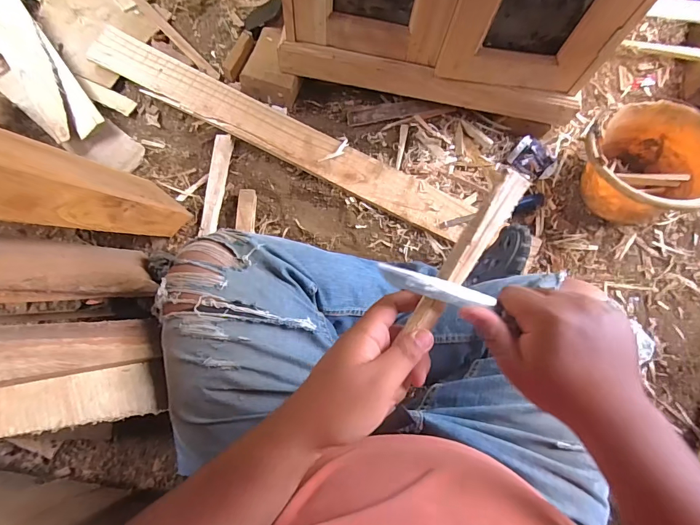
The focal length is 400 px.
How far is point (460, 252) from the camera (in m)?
0.335
